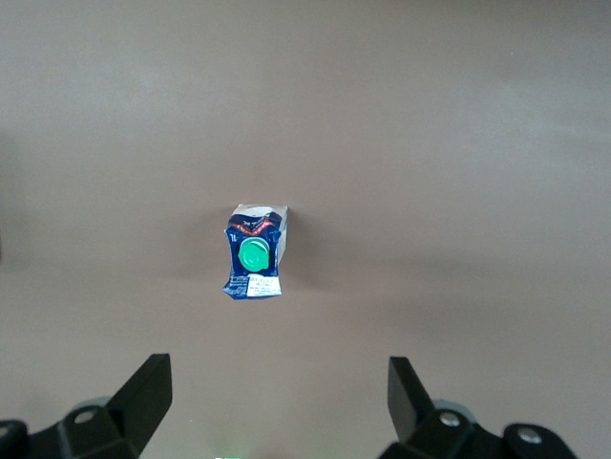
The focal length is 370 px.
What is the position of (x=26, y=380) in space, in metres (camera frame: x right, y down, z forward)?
(-0.476, 0.252, 0.620)

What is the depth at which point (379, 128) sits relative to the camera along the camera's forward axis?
1.794 ft

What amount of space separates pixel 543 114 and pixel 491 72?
4.04 inches

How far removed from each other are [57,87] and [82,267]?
26.9 centimetres

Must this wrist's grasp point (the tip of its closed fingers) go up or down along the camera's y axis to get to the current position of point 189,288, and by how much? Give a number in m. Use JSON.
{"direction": "down", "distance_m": 0.032}

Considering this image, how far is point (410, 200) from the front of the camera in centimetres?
57.0

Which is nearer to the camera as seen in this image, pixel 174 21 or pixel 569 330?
pixel 174 21

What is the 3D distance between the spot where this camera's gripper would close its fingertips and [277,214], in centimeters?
31.6

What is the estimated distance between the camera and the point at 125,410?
0.113 meters

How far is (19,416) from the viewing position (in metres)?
0.634

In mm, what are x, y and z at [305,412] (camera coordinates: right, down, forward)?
(-5, 318, 645)

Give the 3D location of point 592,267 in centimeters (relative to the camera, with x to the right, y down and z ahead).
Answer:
(46.4, 5.9, 59.7)

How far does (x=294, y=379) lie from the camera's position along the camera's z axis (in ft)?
2.069

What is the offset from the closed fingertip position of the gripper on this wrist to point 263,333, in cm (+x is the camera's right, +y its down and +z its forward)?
(-6.2, 10.9, 44.8)

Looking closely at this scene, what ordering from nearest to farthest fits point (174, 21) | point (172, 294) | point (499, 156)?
point (174, 21), point (499, 156), point (172, 294)

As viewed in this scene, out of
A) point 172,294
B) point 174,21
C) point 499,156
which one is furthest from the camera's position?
point 172,294

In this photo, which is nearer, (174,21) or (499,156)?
(174,21)

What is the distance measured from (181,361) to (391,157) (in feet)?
1.568

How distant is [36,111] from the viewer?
532 mm

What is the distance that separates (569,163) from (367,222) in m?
0.321

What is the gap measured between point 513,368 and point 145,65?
764 mm

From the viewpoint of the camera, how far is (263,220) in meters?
0.430

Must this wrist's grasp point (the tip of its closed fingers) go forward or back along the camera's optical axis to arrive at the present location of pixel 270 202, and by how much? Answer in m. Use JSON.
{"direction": "forward", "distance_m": 0.403}

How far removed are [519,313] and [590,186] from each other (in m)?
0.227

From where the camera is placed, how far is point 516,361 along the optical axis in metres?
0.633

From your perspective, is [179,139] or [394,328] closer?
[179,139]

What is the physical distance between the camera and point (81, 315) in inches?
23.54
